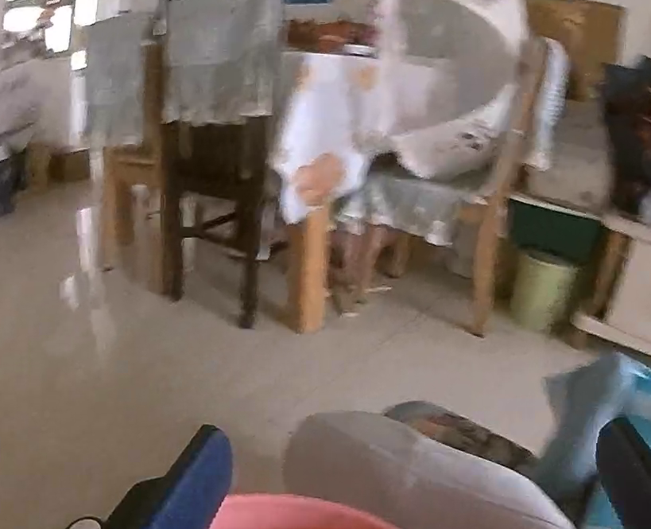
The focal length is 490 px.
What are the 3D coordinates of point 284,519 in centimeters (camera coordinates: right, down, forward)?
(-2.7, 13.9, 24.3)

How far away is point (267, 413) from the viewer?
3.534 feet

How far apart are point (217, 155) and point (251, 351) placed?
546 millimetres

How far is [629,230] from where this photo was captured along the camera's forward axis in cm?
117.9

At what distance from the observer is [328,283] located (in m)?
1.71

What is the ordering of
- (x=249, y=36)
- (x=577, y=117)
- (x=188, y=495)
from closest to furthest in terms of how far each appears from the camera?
1. (x=188, y=495)
2. (x=249, y=36)
3. (x=577, y=117)

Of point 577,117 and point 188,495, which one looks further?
point 577,117

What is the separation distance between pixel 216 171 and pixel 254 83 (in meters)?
0.35

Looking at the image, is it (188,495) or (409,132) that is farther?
(409,132)

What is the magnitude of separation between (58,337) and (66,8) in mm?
3148

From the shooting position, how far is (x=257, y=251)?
1.36 metres

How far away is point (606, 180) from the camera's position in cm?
131.5

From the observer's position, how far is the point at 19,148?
98.17 inches

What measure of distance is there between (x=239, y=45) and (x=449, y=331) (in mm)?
1025

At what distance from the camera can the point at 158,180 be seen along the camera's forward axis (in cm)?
143.5

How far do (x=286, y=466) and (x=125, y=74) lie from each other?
1.31 m

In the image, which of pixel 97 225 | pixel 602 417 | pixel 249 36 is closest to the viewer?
pixel 602 417

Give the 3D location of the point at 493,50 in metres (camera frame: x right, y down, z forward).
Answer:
(0.424, -0.580, 1.159)

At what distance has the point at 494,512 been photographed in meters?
0.30

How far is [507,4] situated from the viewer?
42.00 inches

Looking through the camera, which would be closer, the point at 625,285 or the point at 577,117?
the point at 625,285

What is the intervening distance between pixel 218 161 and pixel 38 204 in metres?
1.93

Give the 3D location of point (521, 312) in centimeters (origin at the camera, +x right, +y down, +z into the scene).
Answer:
(64.7, 15.6, 151.7)
